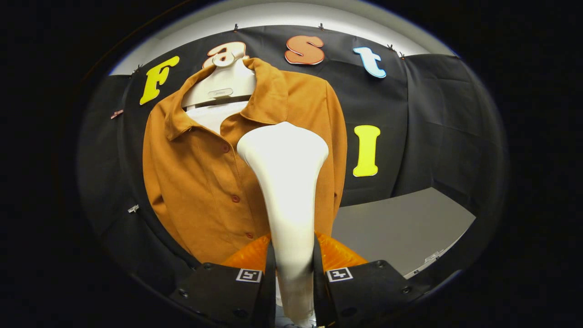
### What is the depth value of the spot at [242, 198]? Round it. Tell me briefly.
I'd say 23 centimeters.

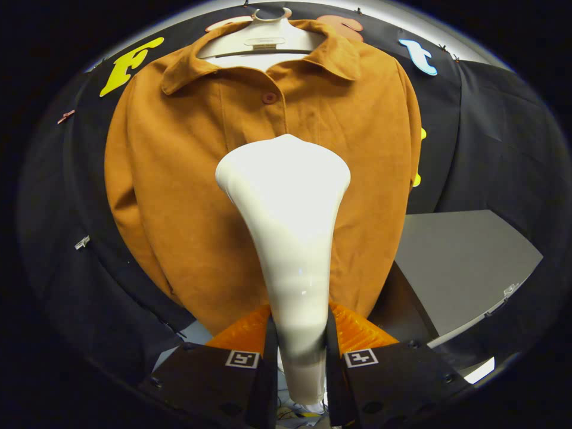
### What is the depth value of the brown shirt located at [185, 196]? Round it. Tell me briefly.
I'd say 19 centimeters.

